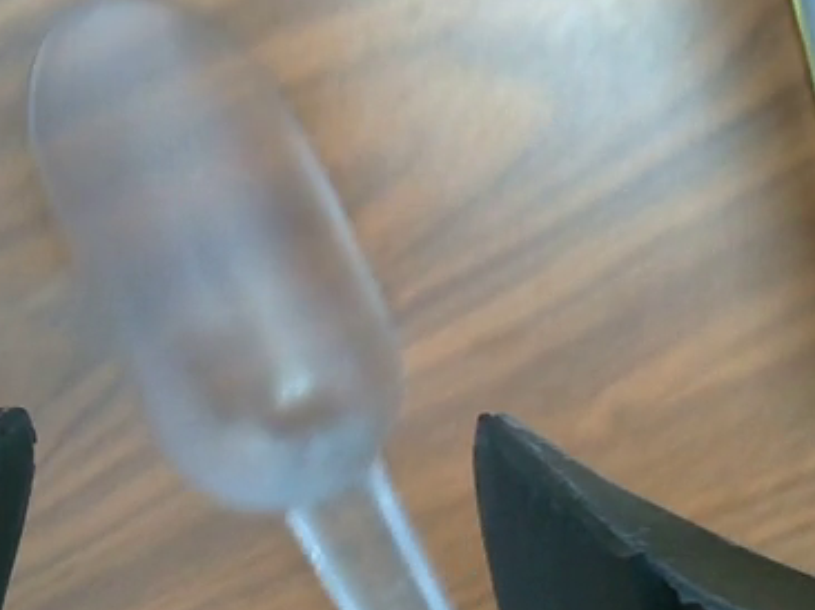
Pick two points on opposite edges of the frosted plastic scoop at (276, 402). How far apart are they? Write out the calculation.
Actual size ≈ 6.4 cm
Edge pixels: (167, 454), (397, 347)
Size in pixels = √((397 − 167)² + (454 − 347)²) = 254 px
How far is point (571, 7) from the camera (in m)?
0.184
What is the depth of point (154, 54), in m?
0.182
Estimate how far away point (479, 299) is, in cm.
21.0
